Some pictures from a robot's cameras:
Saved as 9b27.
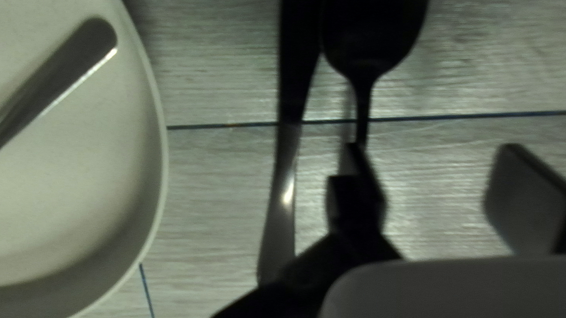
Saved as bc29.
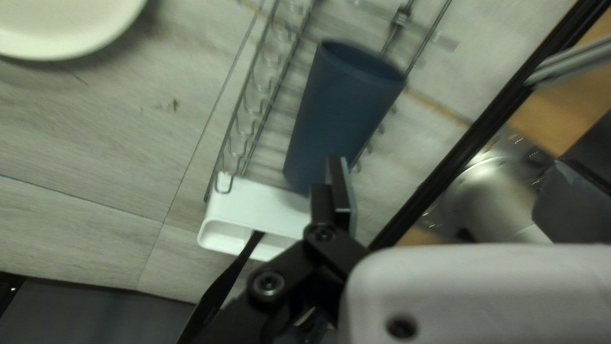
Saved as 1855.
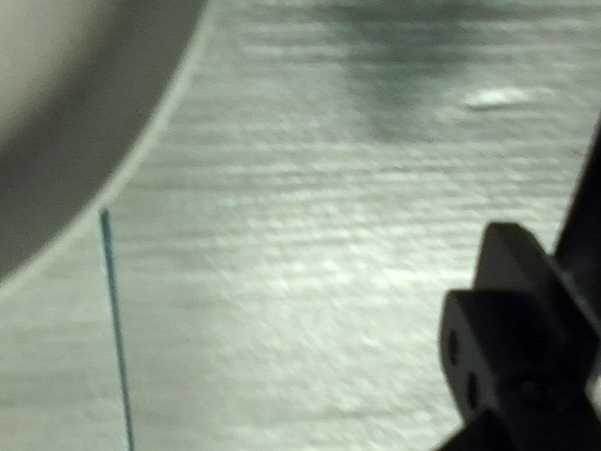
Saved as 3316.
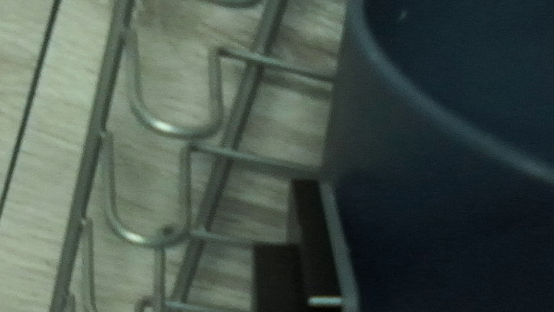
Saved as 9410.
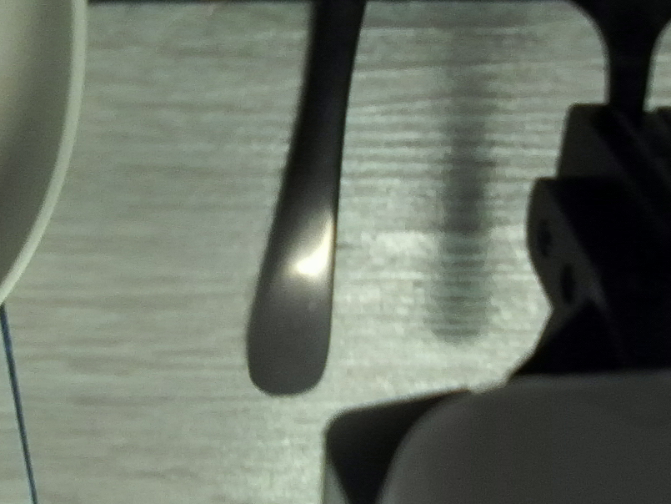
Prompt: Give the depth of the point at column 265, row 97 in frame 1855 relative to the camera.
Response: about 186 mm

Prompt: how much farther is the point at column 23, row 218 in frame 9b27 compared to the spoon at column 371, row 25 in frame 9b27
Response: about 47 mm

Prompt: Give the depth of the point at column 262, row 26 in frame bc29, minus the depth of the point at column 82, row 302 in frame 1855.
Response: 167 mm

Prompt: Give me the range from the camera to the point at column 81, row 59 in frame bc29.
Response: about 367 mm

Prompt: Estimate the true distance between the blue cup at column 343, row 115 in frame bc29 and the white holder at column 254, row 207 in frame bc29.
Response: about 194 mm

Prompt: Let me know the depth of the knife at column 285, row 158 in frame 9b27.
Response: about 189 mm

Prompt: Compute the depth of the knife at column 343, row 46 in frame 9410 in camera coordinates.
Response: about 197 mm

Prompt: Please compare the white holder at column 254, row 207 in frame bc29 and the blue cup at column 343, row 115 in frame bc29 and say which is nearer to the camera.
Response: the blue cup

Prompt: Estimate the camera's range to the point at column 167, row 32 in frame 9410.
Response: about 194 mm

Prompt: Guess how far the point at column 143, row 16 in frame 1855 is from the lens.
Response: about 160 mm

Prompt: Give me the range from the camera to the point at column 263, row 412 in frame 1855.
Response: about 233 mm

